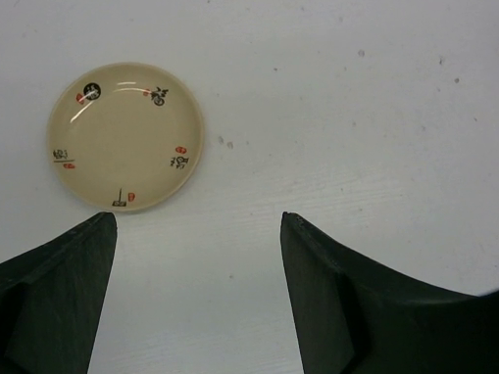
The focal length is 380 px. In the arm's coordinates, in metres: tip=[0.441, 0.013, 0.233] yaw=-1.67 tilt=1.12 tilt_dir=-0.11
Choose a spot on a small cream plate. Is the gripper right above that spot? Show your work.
Small cream plate: pixel (125, 135)
Spot straight below the gripper: (201, 252)
Error right in the image ≈ -0.076 m
Error up in the image ≈ 0.114 m
Image right, in the arm's axes = (cos(yaw), sin(yaw)) = (cos(-1.67), sin(-1.67)) = (-0.099, -0.995)
Image up, in the arm's axes = (-sin(yaw), cos(yaw)) = (0.995, -0.099)
Move = error right · image right + error up · image up = -0.076 · (-0.099, -0.995) + 0.114 · (0.995, -0.099) = (0.121, 0.064) m
New position = tip + move = (0.441, 0.013) + (0.121, 0.064) = (0.562, 0.077) m
Length of the move = √(0.121² + 0.064²) = 0.137 m
Lined up (within 0.02 m)? 0.137 ≥ 0.02, so no
